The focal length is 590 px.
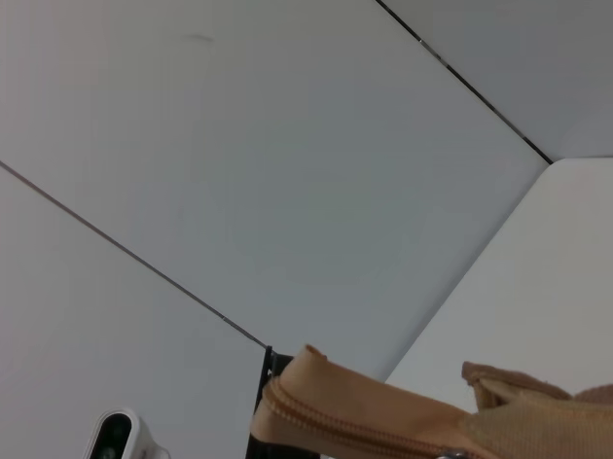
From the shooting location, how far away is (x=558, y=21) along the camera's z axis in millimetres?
514

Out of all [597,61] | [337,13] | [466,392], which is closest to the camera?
[597,61]

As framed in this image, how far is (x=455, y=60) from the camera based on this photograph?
2.216 ft

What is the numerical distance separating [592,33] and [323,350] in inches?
17.27

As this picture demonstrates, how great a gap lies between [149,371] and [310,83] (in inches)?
14.68

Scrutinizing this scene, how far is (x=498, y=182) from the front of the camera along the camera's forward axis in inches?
28.85

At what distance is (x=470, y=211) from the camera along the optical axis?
0.732 m

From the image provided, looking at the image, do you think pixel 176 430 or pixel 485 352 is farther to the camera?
pixel 176 430

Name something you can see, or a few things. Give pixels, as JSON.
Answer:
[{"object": "zipper", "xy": [358, 433]}]

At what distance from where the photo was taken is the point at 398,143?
699 millimetres

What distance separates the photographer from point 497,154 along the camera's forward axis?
727mm

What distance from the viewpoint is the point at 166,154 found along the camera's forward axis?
2.107 ft

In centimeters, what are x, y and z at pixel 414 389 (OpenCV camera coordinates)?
(12.2, 18.2, 66.9)

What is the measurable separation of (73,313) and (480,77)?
20.47 inches

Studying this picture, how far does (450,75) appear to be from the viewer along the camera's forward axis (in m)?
0.697

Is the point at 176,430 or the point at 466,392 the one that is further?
the point at 176,430

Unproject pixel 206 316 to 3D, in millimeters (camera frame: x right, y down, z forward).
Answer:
(-114, 100, 676)

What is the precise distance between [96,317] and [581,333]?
48.6cm
